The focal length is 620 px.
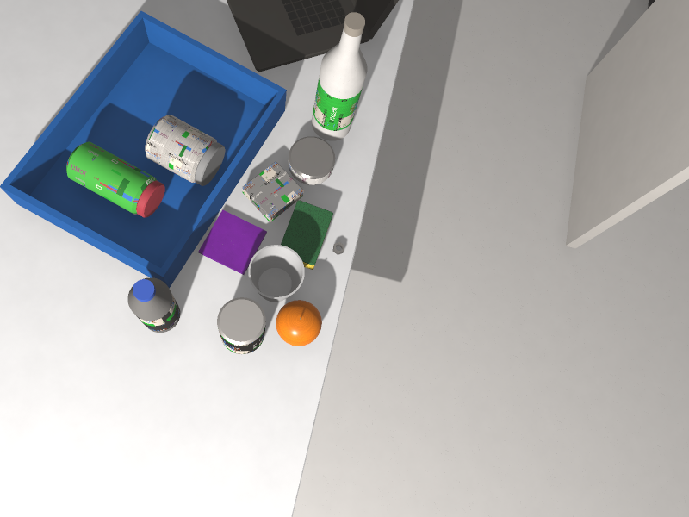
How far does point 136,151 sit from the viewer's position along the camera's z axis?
1.114 m

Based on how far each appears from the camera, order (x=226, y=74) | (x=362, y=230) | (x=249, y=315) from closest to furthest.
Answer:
(x=249, y=315)
(x=226, y=74)
(x=362, y=230)

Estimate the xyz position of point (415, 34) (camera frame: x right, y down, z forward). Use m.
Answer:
(0.276, -0.870, 2.402)

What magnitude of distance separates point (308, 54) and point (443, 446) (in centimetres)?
130.7

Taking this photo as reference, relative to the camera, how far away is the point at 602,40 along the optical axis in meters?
2.517

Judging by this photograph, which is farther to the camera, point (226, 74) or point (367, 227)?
point (367, 227)

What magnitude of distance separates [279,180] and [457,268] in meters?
1.169

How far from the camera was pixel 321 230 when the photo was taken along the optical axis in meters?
1.086

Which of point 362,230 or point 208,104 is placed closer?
point 208,104

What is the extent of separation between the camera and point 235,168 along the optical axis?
1058 millimetres

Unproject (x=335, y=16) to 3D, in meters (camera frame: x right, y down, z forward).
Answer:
(-0.018, -0.485, 1.243)

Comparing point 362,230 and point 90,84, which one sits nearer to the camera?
point 90,84

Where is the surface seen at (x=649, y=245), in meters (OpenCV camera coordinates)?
(1.122, -0.049, 2.276)

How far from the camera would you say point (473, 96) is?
235.6cm

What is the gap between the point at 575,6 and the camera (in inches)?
100.35

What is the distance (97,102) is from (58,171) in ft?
0.476

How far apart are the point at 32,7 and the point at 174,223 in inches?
20.23

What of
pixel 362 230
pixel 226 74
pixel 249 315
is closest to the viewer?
pixel 249 315

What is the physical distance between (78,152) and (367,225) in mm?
1237

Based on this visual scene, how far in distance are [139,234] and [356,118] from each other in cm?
46.1

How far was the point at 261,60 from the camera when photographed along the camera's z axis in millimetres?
1192

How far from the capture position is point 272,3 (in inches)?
48.54

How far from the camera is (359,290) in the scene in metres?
2.075
